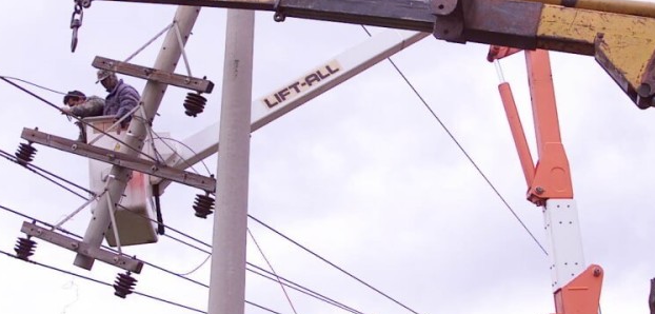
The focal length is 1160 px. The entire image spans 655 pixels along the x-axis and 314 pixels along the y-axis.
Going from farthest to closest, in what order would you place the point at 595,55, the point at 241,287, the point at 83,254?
the point at 83,254 → the point at 241,287 → the point at 595,55

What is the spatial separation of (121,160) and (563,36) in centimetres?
511

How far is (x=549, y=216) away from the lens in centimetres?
1079

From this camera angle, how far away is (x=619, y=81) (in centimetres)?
643

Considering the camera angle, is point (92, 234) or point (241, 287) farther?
point (92, 234)

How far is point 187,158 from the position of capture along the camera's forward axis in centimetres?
1135

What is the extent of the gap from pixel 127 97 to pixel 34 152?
978 millimetres

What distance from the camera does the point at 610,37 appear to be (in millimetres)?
6547

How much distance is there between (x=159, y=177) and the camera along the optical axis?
10741 mm

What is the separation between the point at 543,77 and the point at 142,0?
4.82m

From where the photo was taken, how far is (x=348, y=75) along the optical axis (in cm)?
1212

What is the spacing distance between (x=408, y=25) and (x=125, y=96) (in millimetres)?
4491

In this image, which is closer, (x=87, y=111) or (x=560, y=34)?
(x=560, y=34)

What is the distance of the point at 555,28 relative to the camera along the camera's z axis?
6731mm

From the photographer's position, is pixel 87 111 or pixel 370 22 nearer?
pixel 370 22

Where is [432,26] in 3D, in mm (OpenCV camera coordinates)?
(637, -791, 7021)

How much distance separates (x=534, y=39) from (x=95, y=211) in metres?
5.25

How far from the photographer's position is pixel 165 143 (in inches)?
441

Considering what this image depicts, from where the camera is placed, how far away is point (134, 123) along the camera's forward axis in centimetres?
1074

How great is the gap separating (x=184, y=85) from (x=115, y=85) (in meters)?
0.91

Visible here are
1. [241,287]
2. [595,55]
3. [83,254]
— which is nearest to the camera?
[595,55]

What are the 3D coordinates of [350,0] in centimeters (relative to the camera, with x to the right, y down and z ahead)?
(14, -99, 736)

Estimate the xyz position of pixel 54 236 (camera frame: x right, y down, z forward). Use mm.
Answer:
(-2433, 708, 10509)
